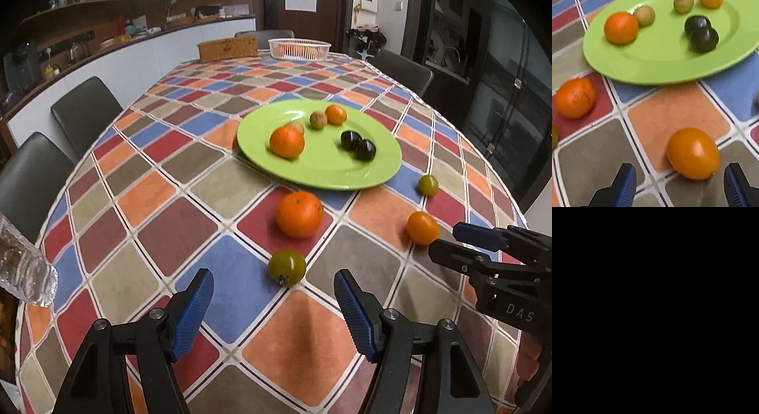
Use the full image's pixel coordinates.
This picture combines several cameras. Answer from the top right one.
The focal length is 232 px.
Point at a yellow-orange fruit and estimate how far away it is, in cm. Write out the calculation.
Location: (693, 154)
Edges: (672, 133), (713, 174)
Span in pixels = √((713 − 672)² + (174 − 133)²) = 58 px
Real span ≈ 3.8 cm
Depth = focal length × real span / span in pixels = 232 × 3.8 / 58 = 15.2 cm
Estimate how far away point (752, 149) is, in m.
0.16
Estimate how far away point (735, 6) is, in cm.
26.1
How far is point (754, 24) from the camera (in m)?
0.23
